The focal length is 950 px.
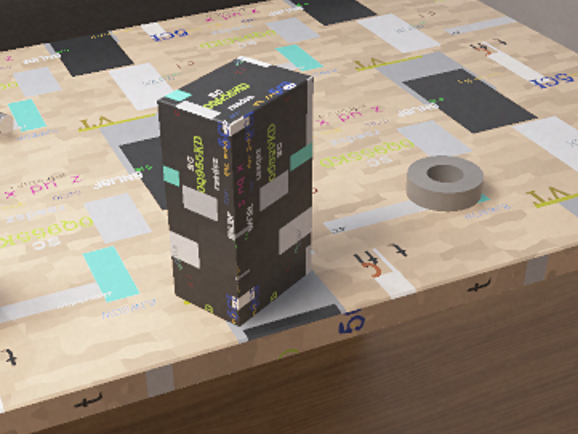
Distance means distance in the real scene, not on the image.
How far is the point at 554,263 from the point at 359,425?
91.1 cm

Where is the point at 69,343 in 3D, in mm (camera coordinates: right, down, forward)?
(-162, 93, 690)

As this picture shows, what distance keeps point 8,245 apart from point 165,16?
25.45 inches

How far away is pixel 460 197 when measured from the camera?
2.736ft

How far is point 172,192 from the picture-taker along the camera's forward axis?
0.68m

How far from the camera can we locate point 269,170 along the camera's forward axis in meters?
0.67

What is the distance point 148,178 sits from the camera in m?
0.89

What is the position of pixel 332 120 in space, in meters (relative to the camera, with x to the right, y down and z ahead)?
(0.043, -0.098, 0.989)

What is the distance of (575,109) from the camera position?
1.00 metres

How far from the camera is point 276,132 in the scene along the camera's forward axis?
0.66m

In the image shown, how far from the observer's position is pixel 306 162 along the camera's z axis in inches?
27.79

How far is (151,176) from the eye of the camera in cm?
89.7

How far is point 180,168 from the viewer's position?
0.67 meters

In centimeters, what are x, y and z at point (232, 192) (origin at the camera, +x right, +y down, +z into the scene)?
(-3.8, -1.6, 64.3)
